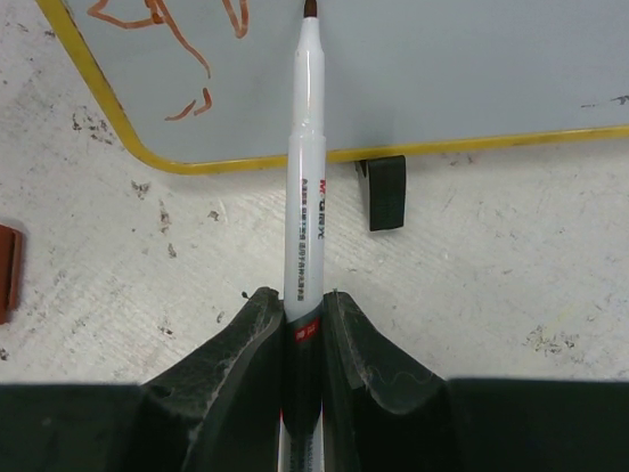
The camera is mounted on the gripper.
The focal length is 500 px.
How much depth separates point 349,356 from point 16,76 in centimetres? Leave out the unit.
Answer: 12.3
Determine the distance from point 336,140 to point 263,233. I need it in centimetres. Leave out the unit.
Answer: 5.0
i need the depth for point 336,140
I need it in centimetres. Leave out the unit.
Answer: 17.8
Compute the depth of point 263,233 in camera coordinates. I need it in centimetres. Leave out the unit.
Answer: 20.2
Give me the depth of point 166,311. I need it in centimetres. Leave out the unit.
Answer: 20.0
What distance is there between point 227,94 and point 16,76 in centimetres? Leave out the unit.
Answer: 12.0
